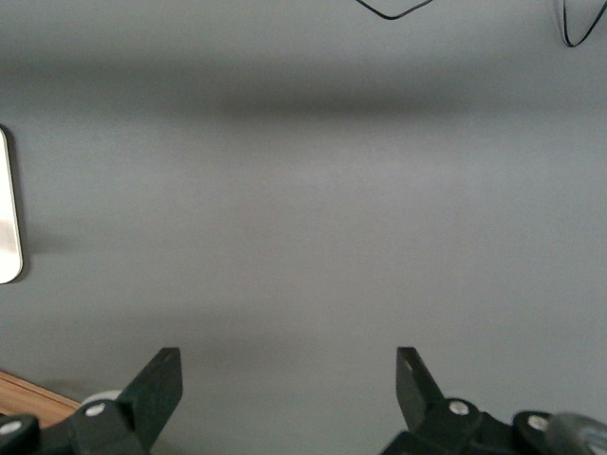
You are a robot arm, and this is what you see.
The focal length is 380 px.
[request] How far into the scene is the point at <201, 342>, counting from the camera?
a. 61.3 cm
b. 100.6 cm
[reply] a
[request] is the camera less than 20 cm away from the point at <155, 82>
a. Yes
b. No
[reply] b
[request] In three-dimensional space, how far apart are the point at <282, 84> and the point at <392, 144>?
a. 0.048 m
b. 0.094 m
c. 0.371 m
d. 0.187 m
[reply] d
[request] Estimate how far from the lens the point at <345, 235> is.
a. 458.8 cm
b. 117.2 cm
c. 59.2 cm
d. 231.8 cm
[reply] c
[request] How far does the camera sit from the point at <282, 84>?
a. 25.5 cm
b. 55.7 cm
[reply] b
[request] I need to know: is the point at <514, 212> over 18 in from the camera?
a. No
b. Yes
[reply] b
